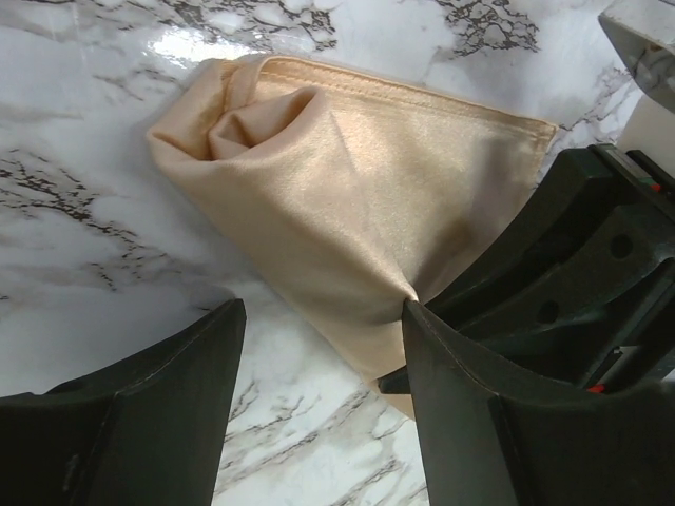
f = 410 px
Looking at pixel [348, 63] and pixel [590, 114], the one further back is pixel [590, 114].
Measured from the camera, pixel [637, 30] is 12 cm away.
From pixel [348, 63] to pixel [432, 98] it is 5 cm.
